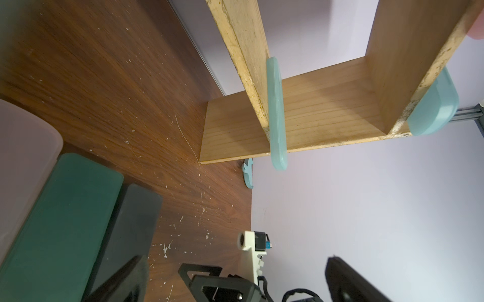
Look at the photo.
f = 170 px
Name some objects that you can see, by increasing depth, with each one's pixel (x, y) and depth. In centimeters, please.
1. dark green case: [52, 258]; 16.9 cm
2. wooden shelf: [239, 23]; 18.8 cm
3. light teal plastic object: [440, 103]; 20.9 cm
4. wooden shelf: [411, 42]; 22.7 cm
5. light teal plastic object: [277, 139]; 29.3 cm
6. wooden shelf: [337, 105]; 36.6 cm
7. light teal plastic object: [246, 166]; 76.0 cm

